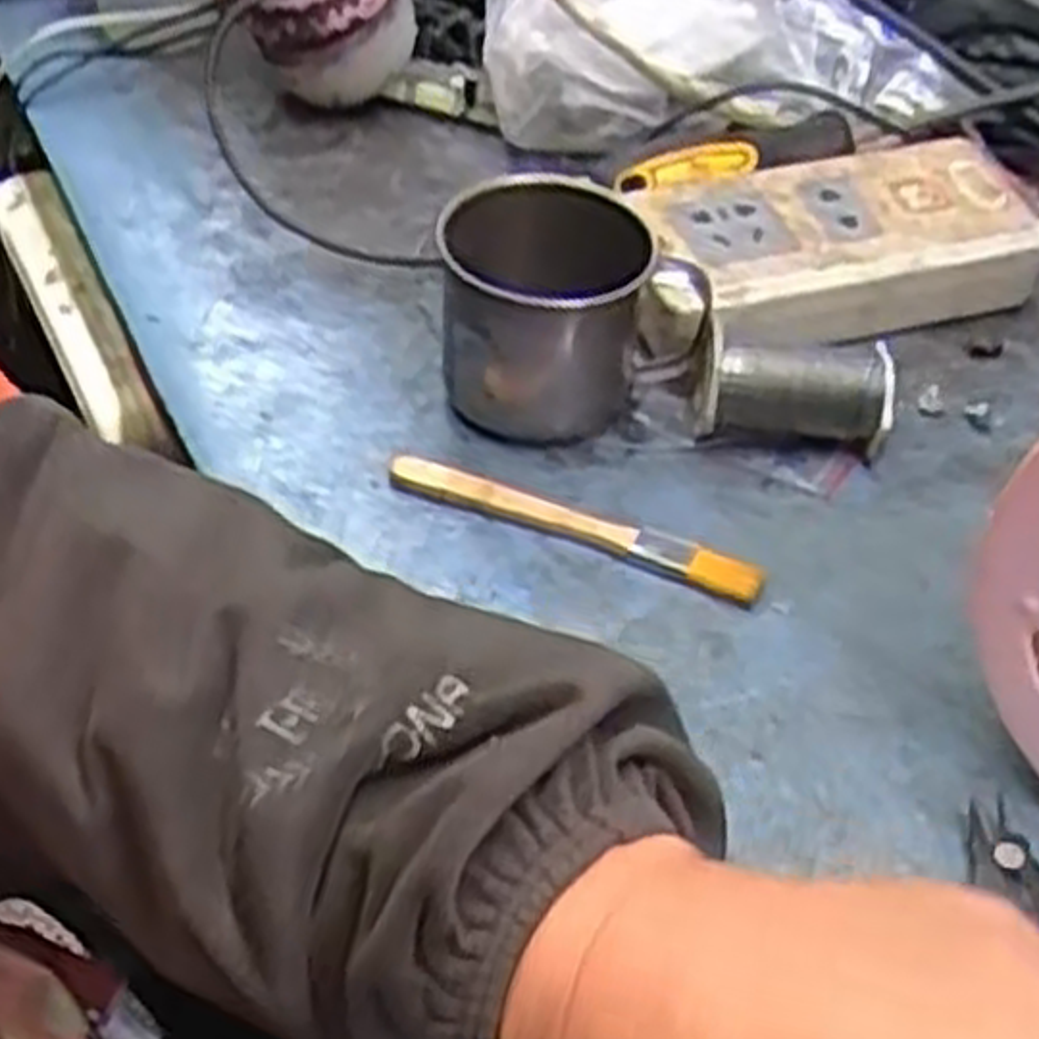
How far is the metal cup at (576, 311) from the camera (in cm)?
47.2
